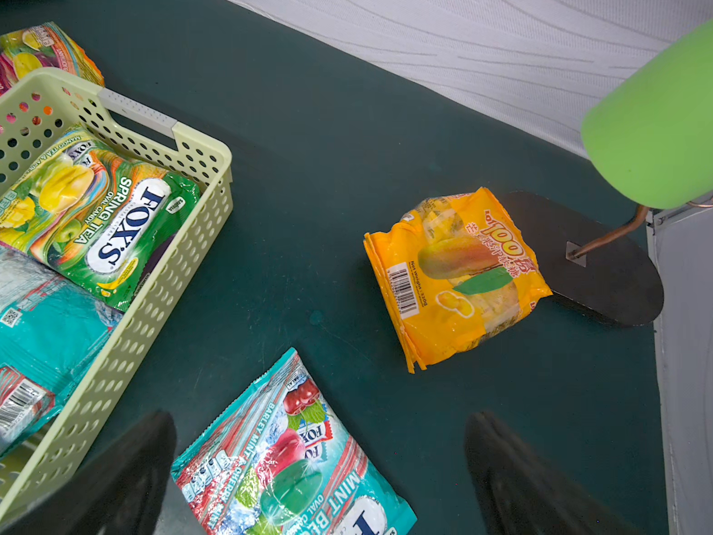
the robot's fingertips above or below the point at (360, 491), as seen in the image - Above
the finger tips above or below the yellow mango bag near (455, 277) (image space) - Below
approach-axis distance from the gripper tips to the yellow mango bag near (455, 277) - 0.206 m
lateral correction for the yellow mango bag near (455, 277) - Right
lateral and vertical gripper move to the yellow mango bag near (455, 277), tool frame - 0.139 m right / 0.068 m down
